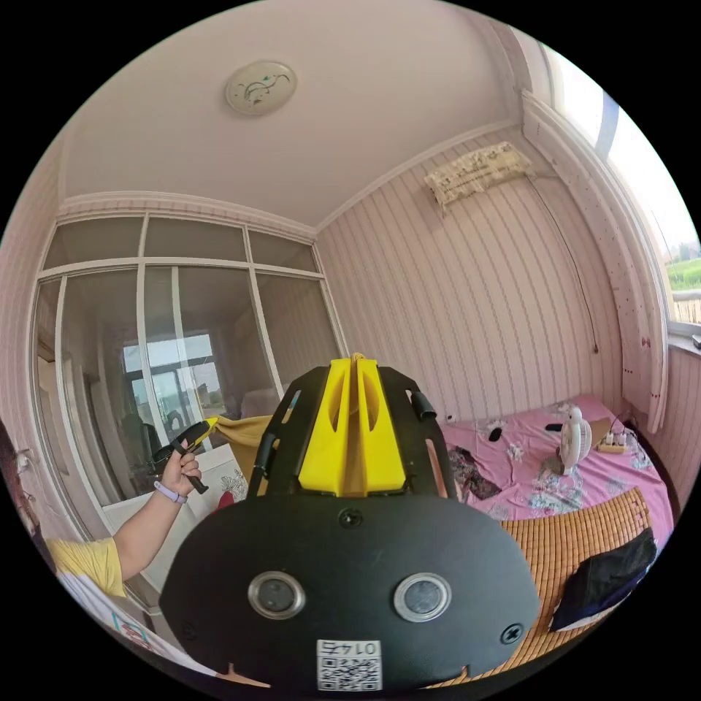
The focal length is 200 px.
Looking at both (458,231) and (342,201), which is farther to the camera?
(342,201)

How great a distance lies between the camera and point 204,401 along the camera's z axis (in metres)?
1.214

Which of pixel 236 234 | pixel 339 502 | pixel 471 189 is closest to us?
pixel 339 502

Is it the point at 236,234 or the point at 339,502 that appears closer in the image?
the point at 339,502

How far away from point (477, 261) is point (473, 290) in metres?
0.258

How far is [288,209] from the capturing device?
1.782 meters

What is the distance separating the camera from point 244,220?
1573 mm

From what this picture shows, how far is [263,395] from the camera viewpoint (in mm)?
1588

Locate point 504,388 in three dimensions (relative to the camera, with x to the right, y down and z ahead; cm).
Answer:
(132.0, 26.1, 146.8)

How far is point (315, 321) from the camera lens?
2.220 metres

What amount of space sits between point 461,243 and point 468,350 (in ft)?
3.102

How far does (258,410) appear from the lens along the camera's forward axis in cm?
153.4

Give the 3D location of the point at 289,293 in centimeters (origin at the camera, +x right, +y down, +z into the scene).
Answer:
(-65.3, -67.7, 202.6)

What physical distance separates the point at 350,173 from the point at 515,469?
8.810ft

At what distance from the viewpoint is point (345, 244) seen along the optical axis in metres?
2.153

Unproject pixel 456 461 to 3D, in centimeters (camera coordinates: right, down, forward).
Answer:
(65.1, 64.3, 108.3)

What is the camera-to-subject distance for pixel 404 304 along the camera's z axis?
1896 millimetres

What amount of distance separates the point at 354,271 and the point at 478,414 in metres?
1.937

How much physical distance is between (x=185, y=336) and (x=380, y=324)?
1.759m

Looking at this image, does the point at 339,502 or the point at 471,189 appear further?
the point at 471,189

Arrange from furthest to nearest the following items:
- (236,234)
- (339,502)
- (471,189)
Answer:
(236,234) → (471,189) → (339,502)

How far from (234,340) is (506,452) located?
2140mm

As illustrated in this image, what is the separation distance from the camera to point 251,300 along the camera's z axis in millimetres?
1642
